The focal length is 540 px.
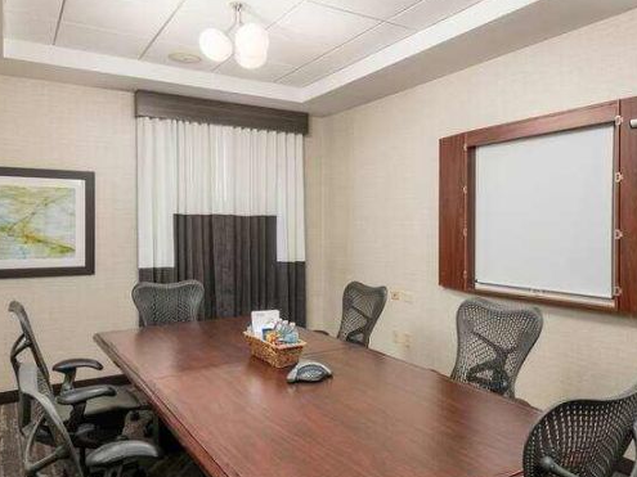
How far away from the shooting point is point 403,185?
4.55 m

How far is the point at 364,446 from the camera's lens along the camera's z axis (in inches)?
64.6

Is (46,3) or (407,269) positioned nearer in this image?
(46,3)

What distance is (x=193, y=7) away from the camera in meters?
3.29

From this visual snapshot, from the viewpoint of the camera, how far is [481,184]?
3.79 meters

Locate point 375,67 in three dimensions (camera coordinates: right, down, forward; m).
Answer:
(0.43, -1.28, 4.04)

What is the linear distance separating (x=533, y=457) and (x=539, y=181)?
2.60 m

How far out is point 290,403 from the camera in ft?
6.74

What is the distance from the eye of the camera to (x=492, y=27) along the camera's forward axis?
3.12 m

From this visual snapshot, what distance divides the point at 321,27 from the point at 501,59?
1.23 meters

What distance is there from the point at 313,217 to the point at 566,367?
310cm

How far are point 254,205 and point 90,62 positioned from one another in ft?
5.90

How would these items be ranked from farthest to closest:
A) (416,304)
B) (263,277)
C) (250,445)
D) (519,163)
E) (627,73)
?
(263,277) > (416,304) > (519,163) > (627,73) > (250,445)

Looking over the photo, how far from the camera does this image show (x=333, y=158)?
553 centimetres

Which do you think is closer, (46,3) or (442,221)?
(46,3)

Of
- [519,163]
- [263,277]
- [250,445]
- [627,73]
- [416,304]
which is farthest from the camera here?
[263,277]

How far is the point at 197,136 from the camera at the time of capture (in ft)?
16.3

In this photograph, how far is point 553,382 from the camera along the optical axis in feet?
10.7

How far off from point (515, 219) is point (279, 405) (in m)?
2.22

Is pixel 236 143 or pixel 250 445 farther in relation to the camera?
pixel 236 143

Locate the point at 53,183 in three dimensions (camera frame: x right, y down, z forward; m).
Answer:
(-2.08, -0.43, 4.48)

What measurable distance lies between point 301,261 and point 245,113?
1.52m

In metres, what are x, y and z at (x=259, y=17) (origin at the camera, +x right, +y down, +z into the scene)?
(-0.36, -1.37, 3.43)
